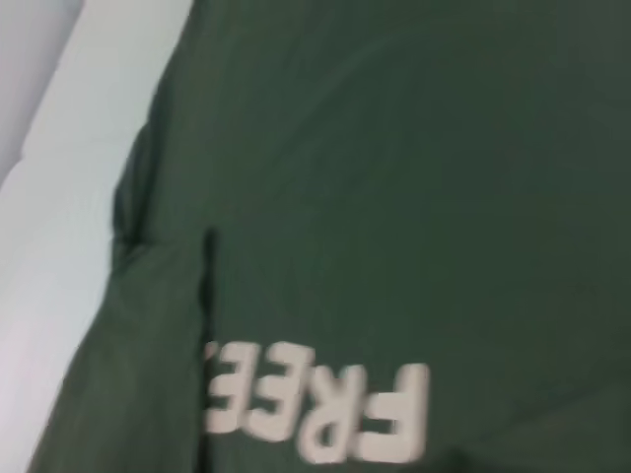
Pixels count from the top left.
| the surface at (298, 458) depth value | 31.7 centimetres. |
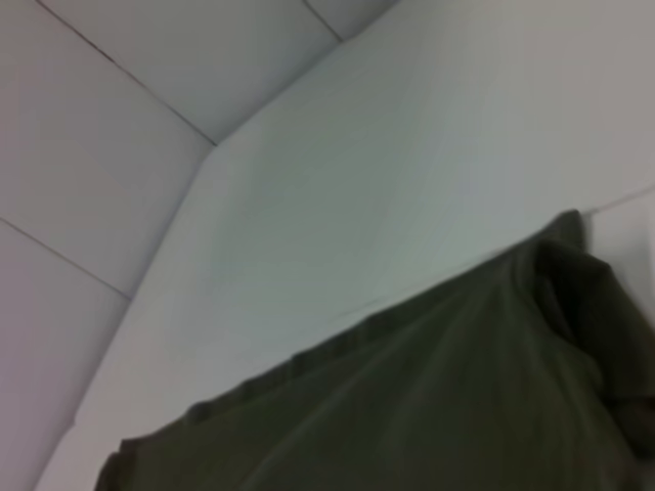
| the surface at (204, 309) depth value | 76.3 centimetres. |
